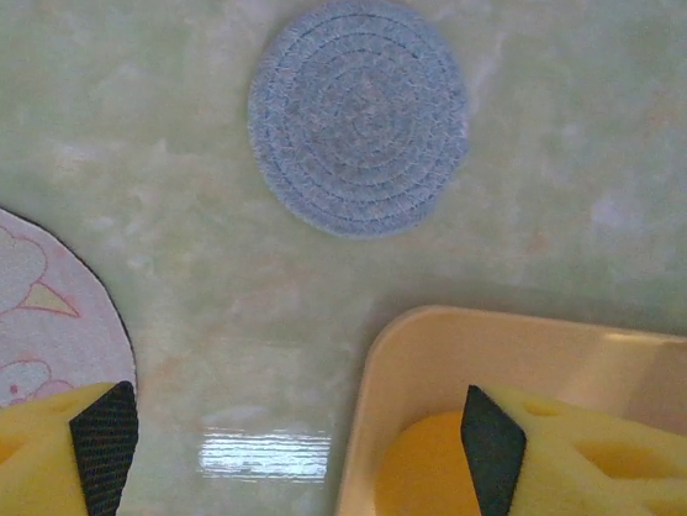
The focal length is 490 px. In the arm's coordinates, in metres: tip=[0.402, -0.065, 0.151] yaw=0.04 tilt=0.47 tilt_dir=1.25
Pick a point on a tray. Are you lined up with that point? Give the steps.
Tray: pixel (625, 373)
Where the gripper would land: (250, 267)
Gap right in the image ≈ 0.204 m
Gap up in the image ≈ -0.062 m
Image right, in the arm's axes = (cos(yaw), sin(yaw)) = (cos(0.04), sin(0.04)) = (0.999, 0.040)
Image up, in the arm's axes = (-sin(yaw), cos(yaw)) = (-0.040, 0.999)
Move = gap right · image right + gap up · image up = 0.204 · (0.999, 0.040) + (-0.062) · (-0.040, 0.999) = (0.206, -0.054) m
New position = tip + move = (0.402, -0.065) + (0.206, -0.054) = (0.608, -0.119) m
Distance to move = √(0.206² + (-0.054)²) = 0.213 m
Lined up (within 0.02 m)? 0.213 ≥ 0.02, so no
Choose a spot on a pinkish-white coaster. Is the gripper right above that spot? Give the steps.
Pinkish-white coaster: pixel (9, 321)
Where the gripper would land: (250, 267)
Gap right in the image ≈ -0.108 m
Gap up in the image ≈ -0.022 m
Image right, in the arm's axes = (cos(yaw), sin(yaw)) = (cos(0.04), sin(0.04)) = (0.999, 0.040)
Image up, in the arm's axes = (-sin(yaw), cos(yaw)) = (-0.040, 0.999)
Move = gap right · image right + gap up · image up = -0.108 · (0.999, 0.040) + (-0.022) · (-0.040, 0.999) = (-0.107, -0.026) m
New position = tip + move = (0.402, -0.065) + (-0.107, -0.026) = (0.295, -0.091) m
Distance to move = √((-0.107)² + (-0.026)²) = 0.110 m
Lined up (within 0.02 m)? 0.110 ≥ 0.02, so no
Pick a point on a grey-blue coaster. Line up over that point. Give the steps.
Grey-blue coaster: pixel (359, 99)
Where the gripper would land: (250, 267)
Gap right in the image ≈ 0.050 m
Gap up in the image ≈ 0.079 m
Image right, in the arm's axes = (cos(yaw), sin(yaw)) = (cos(0.04), sin(0.04)) = (0.999, 0.040)
Image up, in the arm's axes = (-sin(yaw), cos(yaw)) = (-0.040, 0.999)
Move = gap right · image right + gap up · image up = 0.050 · (0.999, 0.040) + 0.079 · (-0.040, 0.999) = (0.047, 0.081) m
New position = tip + move = (0.402, -0.065) + (0.047, 0.081) = (0.449, 0.016) m
Distance to move = √(0.047² + 0.081²) = 0.094 m
Lined up before the move (within 0.02 m)? 0.094 ≥ 0.02, so no
